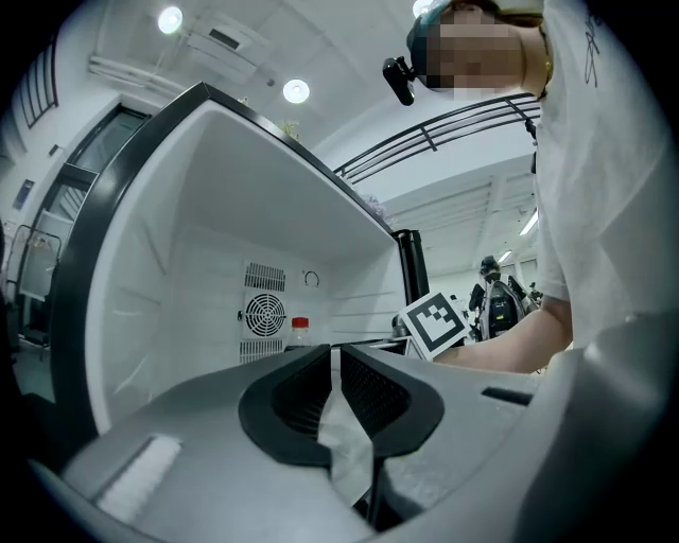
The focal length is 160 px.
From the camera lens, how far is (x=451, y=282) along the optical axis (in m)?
4.569

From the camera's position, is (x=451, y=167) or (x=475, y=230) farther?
(x=475, y=230)

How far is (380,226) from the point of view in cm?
28.4

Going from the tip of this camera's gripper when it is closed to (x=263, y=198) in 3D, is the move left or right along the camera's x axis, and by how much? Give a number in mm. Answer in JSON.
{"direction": "left", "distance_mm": 108}

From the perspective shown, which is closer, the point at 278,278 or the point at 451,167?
the point at 278,278

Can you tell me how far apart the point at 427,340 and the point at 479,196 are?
2.861m

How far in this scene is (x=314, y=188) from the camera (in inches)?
7.17

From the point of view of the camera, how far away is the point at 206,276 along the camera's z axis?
0.222 m

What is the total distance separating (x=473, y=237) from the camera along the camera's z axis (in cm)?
290.8

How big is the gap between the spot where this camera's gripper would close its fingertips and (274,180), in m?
0.185

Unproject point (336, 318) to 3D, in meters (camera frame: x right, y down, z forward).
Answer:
(-0.006, 0.127, 0.401)

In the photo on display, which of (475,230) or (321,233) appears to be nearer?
(321,233)

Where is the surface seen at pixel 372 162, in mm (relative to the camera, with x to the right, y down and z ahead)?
(536, -1697, 2239)

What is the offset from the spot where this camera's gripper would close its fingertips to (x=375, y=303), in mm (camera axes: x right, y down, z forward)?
(71, 23, 233)

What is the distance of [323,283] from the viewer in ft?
1.446

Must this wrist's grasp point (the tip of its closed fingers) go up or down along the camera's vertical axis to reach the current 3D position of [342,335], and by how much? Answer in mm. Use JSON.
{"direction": "down", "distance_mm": 111}

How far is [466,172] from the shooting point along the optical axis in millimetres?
1449

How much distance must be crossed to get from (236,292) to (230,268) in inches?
1.72

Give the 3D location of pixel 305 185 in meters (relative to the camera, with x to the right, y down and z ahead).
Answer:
(-0.041, -0.101, 0.176)

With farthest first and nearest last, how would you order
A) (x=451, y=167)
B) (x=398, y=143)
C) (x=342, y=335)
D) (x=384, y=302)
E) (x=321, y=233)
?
1. (x=398, y=143)
2. (x=451, y=167)
3. (x=342, y=335)
4. (x=384, y=302)
5. (x=321, y=233)

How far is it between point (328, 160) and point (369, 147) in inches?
37.79

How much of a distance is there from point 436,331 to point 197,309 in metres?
0.336

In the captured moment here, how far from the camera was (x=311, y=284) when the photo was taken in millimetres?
409

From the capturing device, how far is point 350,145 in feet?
8.233

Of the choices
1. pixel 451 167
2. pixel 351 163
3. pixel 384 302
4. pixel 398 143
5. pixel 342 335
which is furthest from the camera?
pixel 351 163

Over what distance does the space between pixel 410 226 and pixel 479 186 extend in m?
1.309

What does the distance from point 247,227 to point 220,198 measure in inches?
3.08
